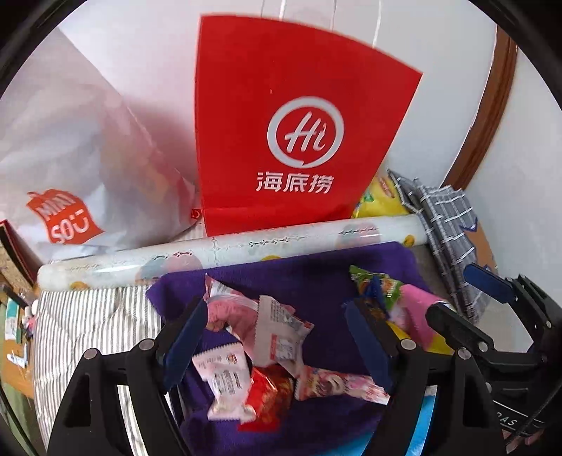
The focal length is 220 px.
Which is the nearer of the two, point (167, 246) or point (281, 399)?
point (281, 399)

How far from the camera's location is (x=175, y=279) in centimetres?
20.3

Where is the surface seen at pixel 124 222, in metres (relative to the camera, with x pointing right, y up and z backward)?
(-0.161, 0.022, -0.186)

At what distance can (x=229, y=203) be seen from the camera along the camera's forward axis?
25.5 cm

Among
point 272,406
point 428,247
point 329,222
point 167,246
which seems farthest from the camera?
point 428,247

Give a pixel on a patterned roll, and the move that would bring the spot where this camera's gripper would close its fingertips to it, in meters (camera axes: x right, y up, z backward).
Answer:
(246,241), offset (-0.034, 0.037, -0.108)

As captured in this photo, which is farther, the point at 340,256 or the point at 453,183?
the point at 453,183

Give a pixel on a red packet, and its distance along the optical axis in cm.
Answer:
[270,389], 15.0 cm

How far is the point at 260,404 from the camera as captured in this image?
0.139 m

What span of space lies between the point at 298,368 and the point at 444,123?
0.593 meters

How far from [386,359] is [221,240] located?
20.2 centimetres

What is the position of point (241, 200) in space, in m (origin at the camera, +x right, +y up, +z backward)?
(-0.044, 0.052, -0.256)

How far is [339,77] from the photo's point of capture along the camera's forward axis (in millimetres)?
151

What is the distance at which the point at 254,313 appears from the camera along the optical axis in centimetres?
18.1

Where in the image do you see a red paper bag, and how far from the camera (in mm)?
(298,105), 174 mm

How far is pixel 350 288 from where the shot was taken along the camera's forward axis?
0.870 ft

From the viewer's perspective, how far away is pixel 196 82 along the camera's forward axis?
5.31 inches

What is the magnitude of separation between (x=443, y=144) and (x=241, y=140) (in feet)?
1.776

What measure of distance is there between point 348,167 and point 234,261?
176mm

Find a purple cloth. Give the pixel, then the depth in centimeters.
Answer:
(317,276), 26.5 centimeters

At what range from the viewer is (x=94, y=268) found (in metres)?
0.182

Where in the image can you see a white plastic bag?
(87, 158)
